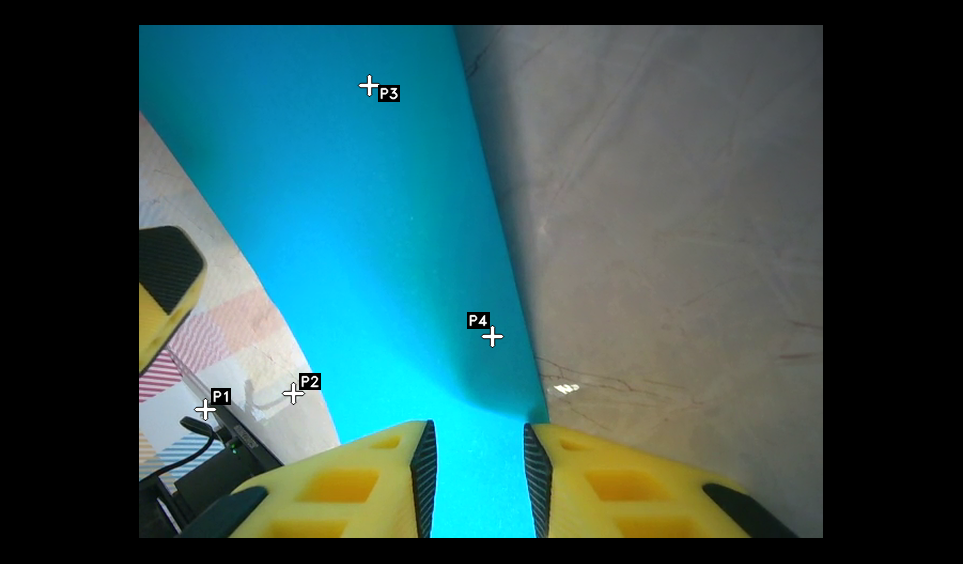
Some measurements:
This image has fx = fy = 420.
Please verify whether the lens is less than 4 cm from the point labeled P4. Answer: No
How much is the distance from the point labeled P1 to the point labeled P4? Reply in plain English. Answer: As the crow flies, the point labeled P1 to the point labeled P4 is 60.6 cm.
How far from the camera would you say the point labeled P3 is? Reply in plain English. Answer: The point labeled P3 sits 7.3 cm from the camera.
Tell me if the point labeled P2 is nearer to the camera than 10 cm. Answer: No
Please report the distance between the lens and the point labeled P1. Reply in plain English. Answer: The point labeled P1 appears at a camera distance of 54.6 cm.
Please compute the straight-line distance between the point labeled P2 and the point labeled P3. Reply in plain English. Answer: The direct distance between the point labeled P2 and the point labeled P3 works out to 18.8 cm.
